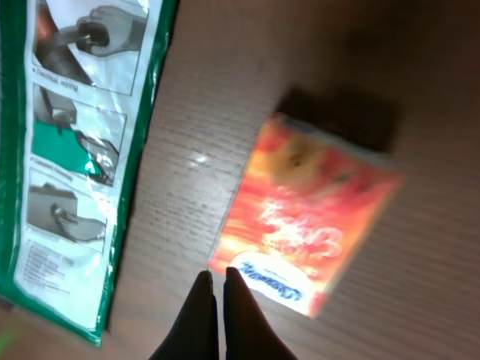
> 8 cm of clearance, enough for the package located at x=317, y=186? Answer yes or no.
yes
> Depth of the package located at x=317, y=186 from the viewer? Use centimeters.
11.9 cm
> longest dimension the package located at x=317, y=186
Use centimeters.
7.3 cm
